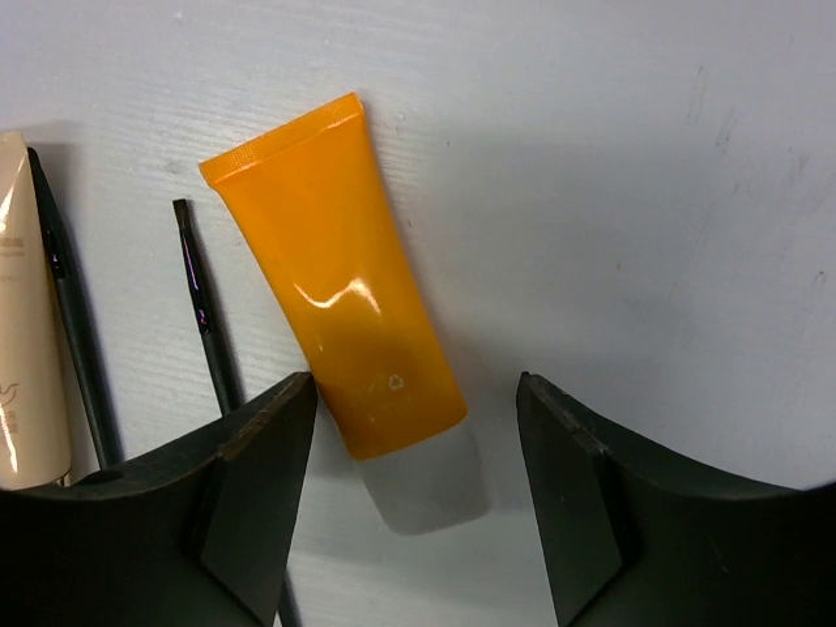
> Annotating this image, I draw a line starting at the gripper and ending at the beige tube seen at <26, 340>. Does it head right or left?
Left.
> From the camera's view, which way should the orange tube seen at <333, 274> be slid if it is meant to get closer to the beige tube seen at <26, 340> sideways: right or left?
Left.
